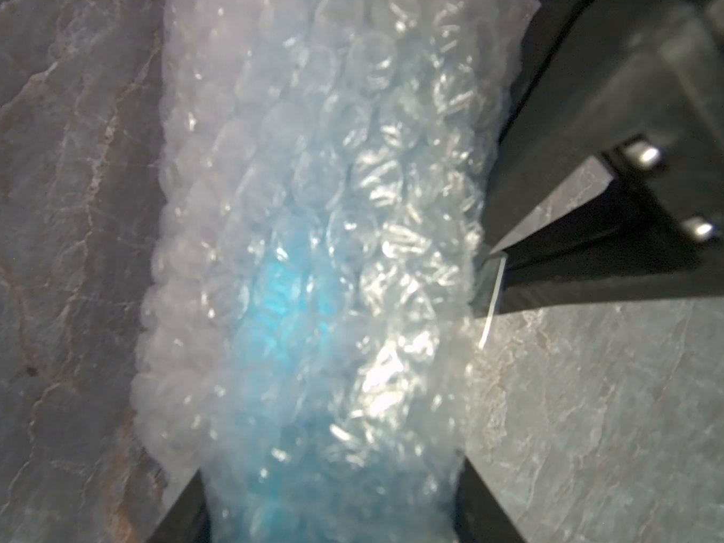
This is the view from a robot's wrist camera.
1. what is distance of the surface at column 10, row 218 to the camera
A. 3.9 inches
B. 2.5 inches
A
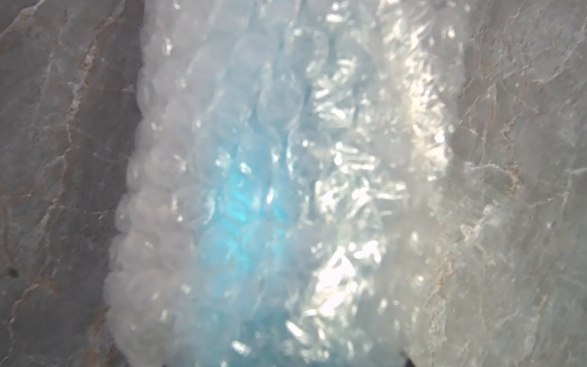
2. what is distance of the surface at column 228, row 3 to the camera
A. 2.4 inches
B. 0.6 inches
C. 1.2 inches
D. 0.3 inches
A
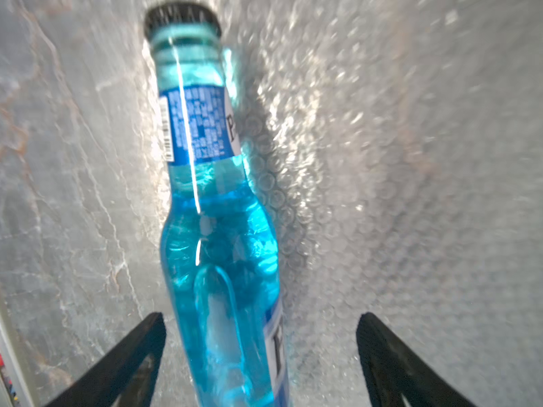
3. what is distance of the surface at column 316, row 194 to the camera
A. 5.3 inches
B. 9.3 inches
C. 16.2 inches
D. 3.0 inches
A
